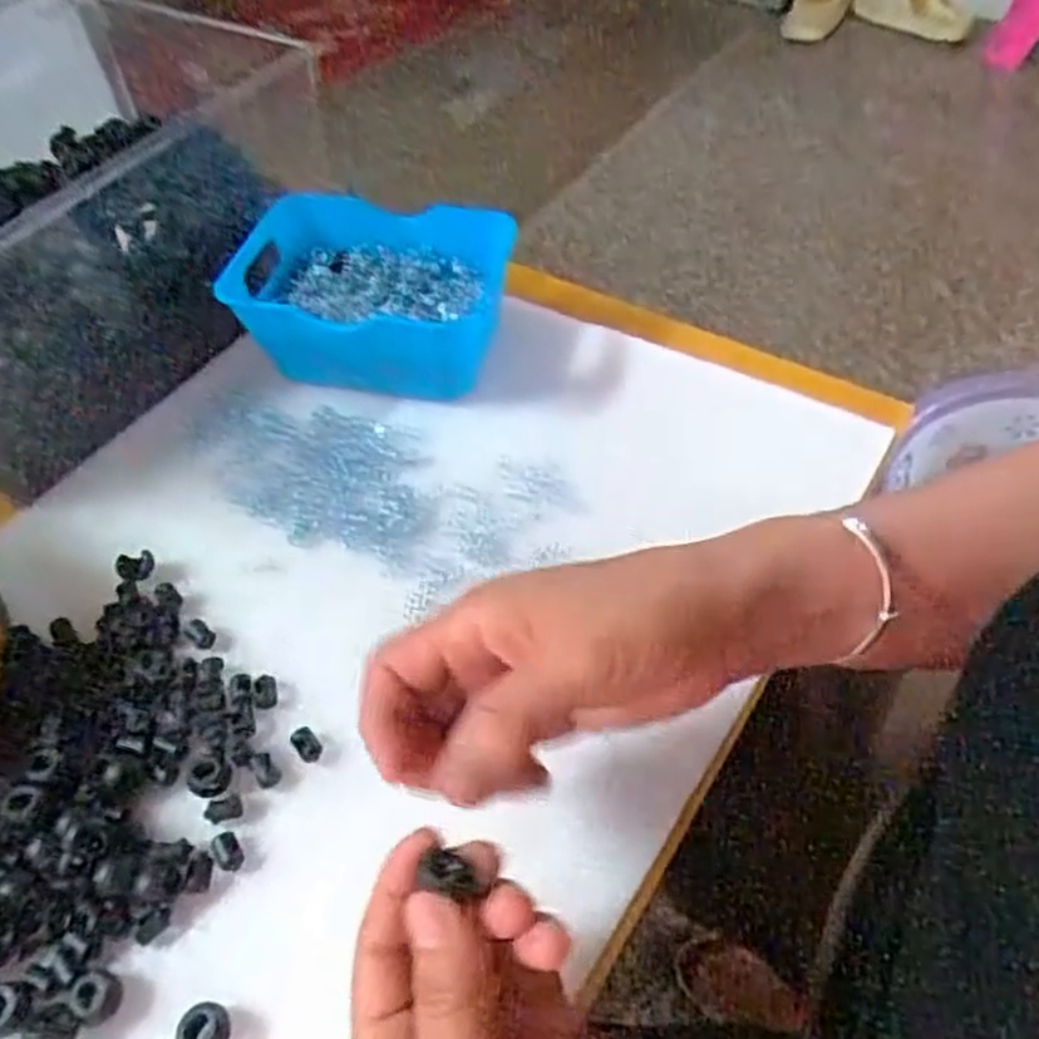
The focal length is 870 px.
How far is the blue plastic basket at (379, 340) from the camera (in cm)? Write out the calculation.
Endpoints: (214, 295), (504, 295)
Actual size ≈ 17.0 cm
Apparent size = 504 - 214 = 290 px
Depth = focal length × actual size / apparent size = 870 × 17.0 / 290 = 51.0 cm
